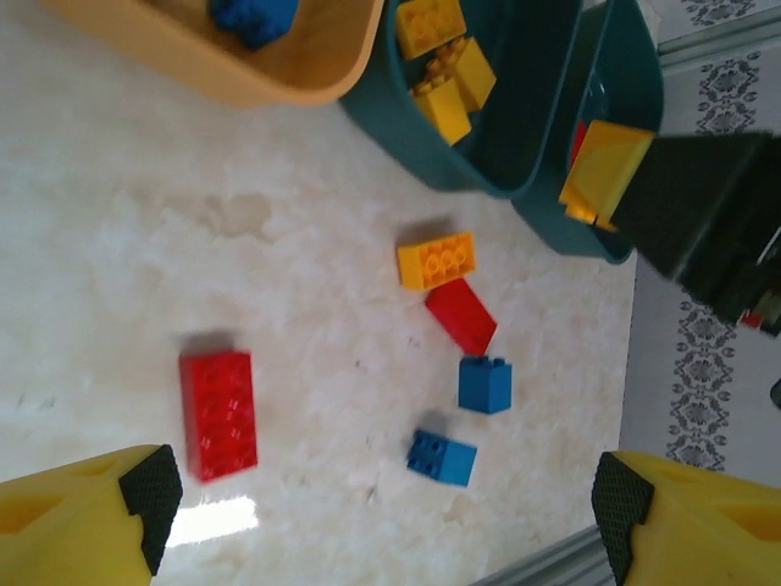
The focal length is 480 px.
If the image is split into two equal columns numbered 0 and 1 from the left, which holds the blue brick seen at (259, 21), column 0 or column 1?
Column 0.
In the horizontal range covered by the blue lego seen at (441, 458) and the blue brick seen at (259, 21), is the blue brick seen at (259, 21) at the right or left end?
Left.
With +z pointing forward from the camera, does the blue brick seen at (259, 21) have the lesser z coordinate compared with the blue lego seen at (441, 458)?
Yes.
